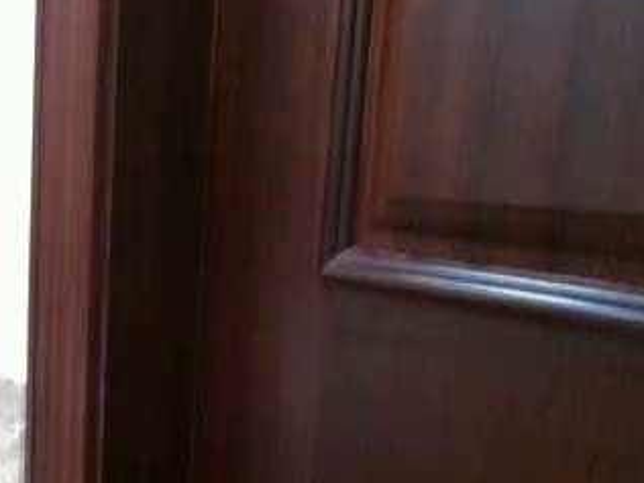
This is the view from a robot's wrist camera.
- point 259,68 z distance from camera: 52.2 cm
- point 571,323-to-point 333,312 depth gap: 8.2 cm
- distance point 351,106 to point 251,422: 19.3 cm
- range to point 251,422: 51.7 cm
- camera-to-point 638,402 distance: 37.8 cm
